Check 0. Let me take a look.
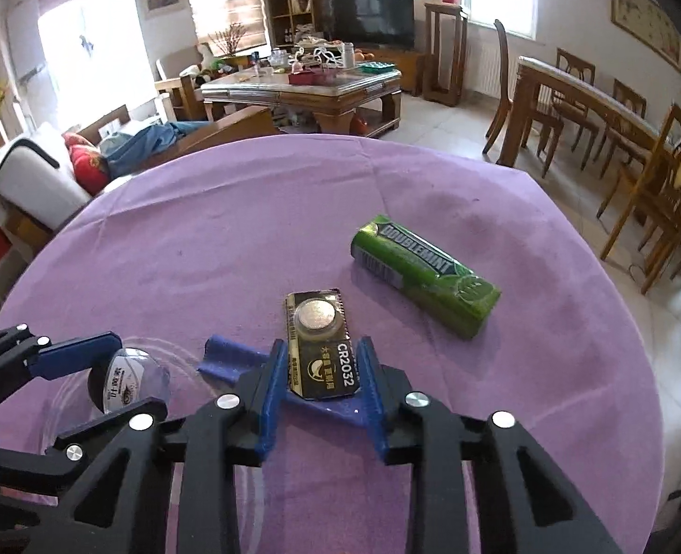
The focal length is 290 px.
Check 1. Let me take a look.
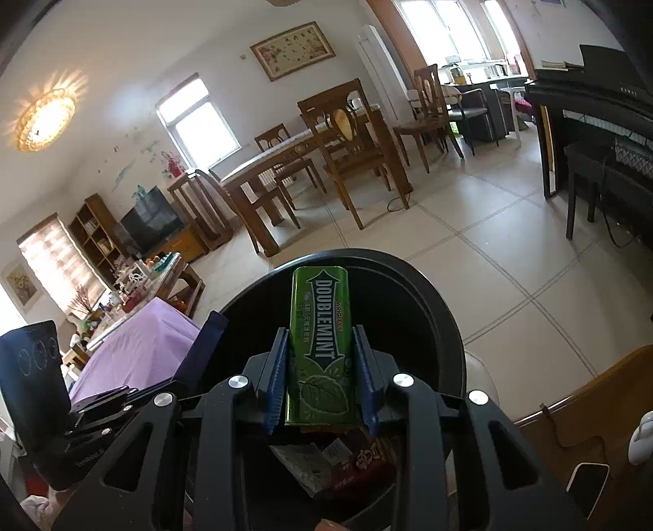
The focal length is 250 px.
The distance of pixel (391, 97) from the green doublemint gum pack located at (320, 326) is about 124.0 inches.
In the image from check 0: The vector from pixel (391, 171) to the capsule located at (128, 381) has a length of 8.9 inches.
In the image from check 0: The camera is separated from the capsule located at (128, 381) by 3.9 inches.
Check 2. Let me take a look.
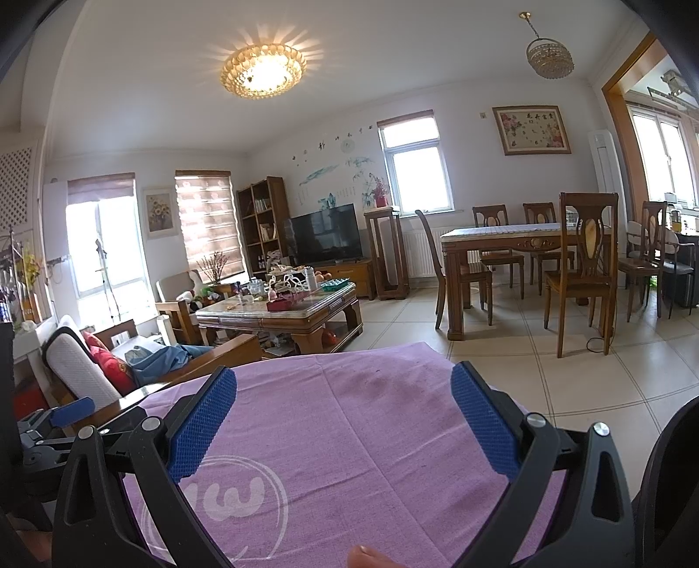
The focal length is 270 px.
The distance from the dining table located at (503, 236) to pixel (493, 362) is 31.3 inches.
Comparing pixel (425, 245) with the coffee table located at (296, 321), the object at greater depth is pixel (425, 245).
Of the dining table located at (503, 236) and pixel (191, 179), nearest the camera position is the dining table located at (503, 236).
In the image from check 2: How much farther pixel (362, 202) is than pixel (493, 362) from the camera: 79.3 inches.
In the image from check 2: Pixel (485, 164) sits 100.4 inches from the camera.
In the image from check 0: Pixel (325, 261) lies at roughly 6.8 inches from the camera.
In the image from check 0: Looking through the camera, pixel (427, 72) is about 86.5 inches away.
